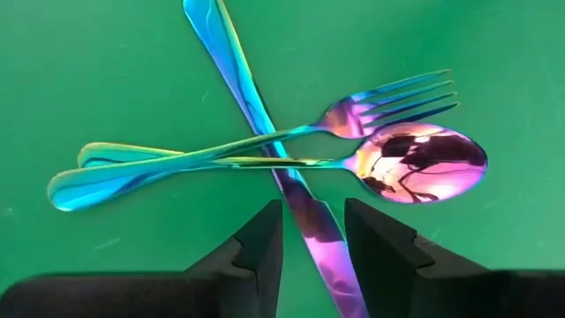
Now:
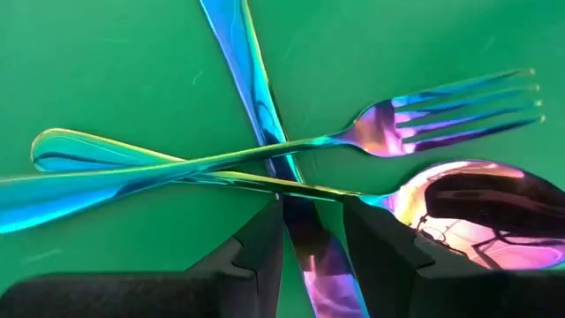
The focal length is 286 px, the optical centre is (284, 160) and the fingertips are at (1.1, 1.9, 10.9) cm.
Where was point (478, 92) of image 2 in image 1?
[410, 88]
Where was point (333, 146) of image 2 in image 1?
[311, 132]
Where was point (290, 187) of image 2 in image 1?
[280, 162]
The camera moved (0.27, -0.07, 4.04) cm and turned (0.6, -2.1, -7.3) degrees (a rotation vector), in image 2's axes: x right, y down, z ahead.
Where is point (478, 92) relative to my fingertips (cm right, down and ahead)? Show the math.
In image 1: (410, 88)
Lens distortion: small
With the camera's turn undone = (410, 88) rotated by (-0.6, 2.1, 7.3) degrees = (431, 107)
Shift in x = 431 - 478 = -47 px
Pixels from centre = 431 - 284 = 147 px
Depth = (focal length · move right - pixels from centre · move ahead) / shift = (286 · 0.27 - 147 · 4.04) / (-47) = (77.22 - 593.88) / (-47) = -516.66 / (-47) = 11.0 cm
Right of the camera = (x - centre x) · depth / focal length = (478 - 284) · 11.0 / 286 = 7.5 cm
Down from the camera = (y - centre y) · depth / focal length = (92 - 160) · 11.0 / 286 = -2.6 cm
Offset = (right, down, depth) - fingertips = (7.5, -2.6, 11.0) - (1.1, 1.9, 10.9) = (6.4, -4.5, 0.1) cm
Between the fingers? no
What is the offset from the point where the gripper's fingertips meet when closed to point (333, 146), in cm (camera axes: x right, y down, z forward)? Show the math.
In image 1: (311, 132)
Lens distortion: small
With the camera's turn undone = (311, 132) rotated by (-0.6, 2.1, 7.3) degrees = (325, 139)
Shift in x = 325 - 333 = -8 px, too small to triangulate
Estimated depth ≈ 10.5 cm
Right of the camera = (x - centre x) · depth / focal length = (333 - 284) · 10.5 / 286 = 1.8 cm
Down from the camera = (y - centre y) · depth / focal length = (146 - 160) · 10.5 / 286 = -0.5 cm
Offset = (right, down, depth) - fingertips = (1.8, -0.5, 10.5) - (1.1, 1.9, 10.9) = (0.7, -2.4, -0.4) cm
Between the fingers? no
